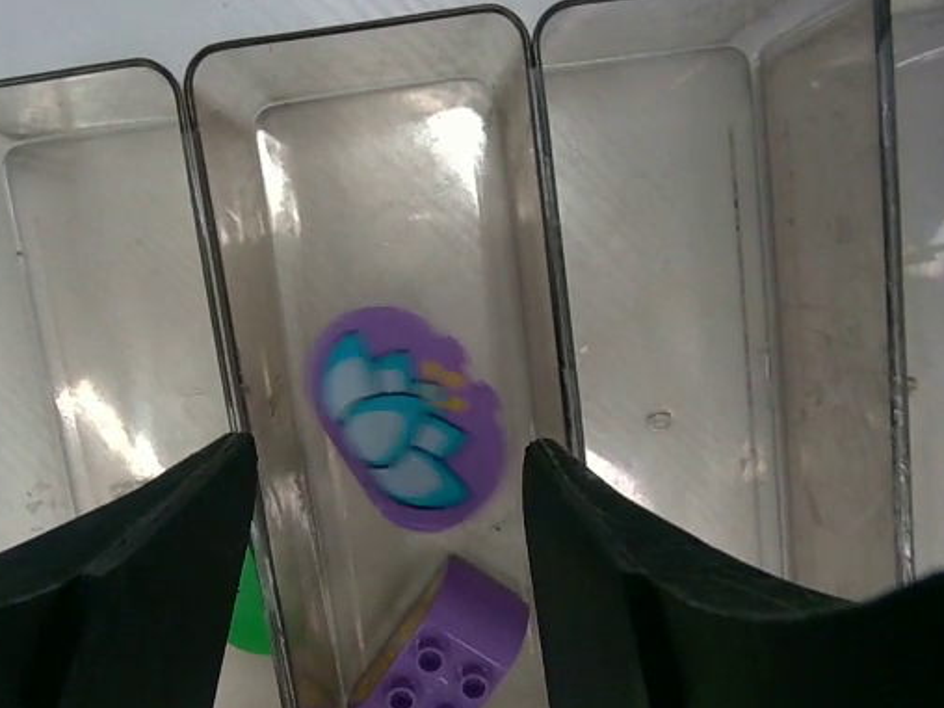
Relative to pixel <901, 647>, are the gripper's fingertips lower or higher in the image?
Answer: higher
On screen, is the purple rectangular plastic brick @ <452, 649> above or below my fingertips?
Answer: below
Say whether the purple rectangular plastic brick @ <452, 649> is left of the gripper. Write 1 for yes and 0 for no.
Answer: 0
